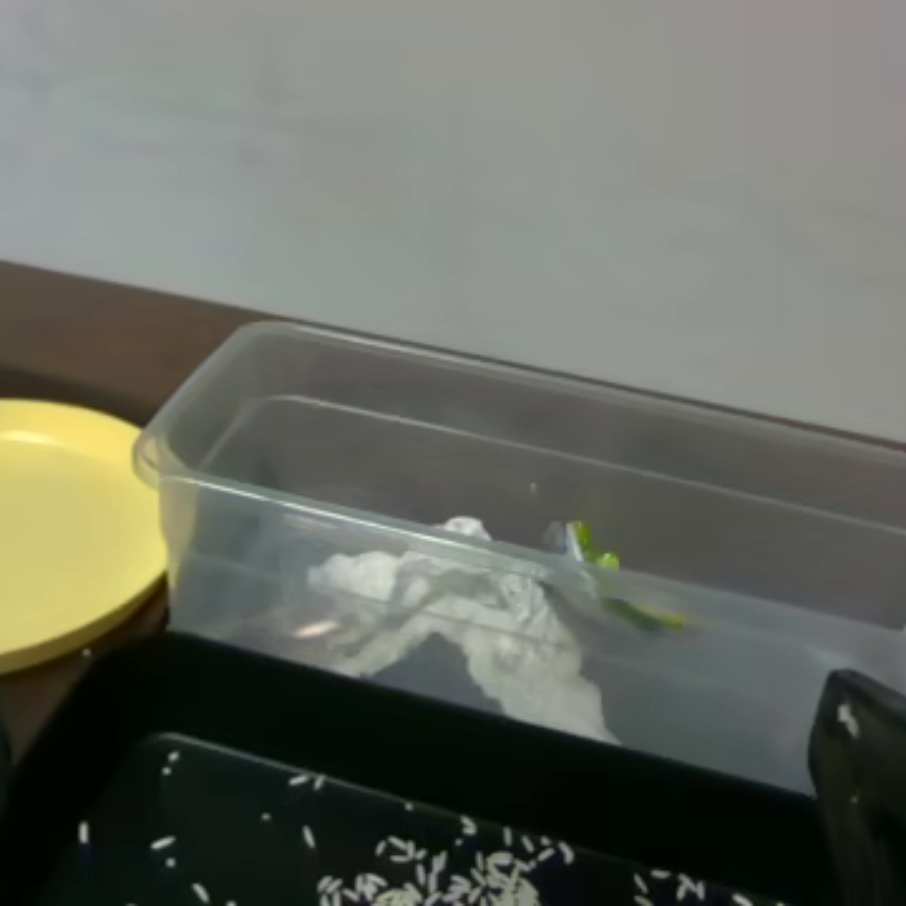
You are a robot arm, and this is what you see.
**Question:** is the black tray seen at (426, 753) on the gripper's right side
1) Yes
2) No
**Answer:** 1

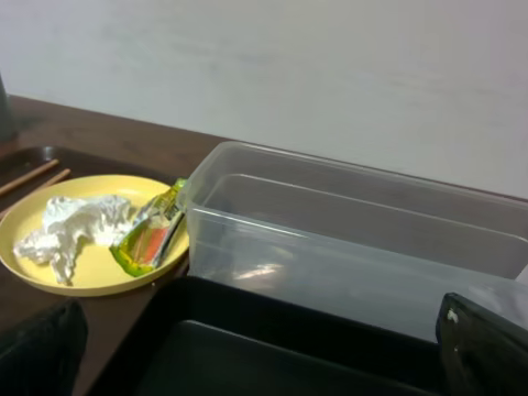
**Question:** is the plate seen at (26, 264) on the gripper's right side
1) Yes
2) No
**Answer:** 2

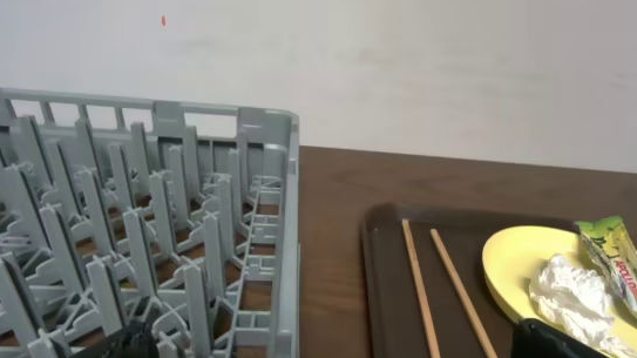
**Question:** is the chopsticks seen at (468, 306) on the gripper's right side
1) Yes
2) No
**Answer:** 1

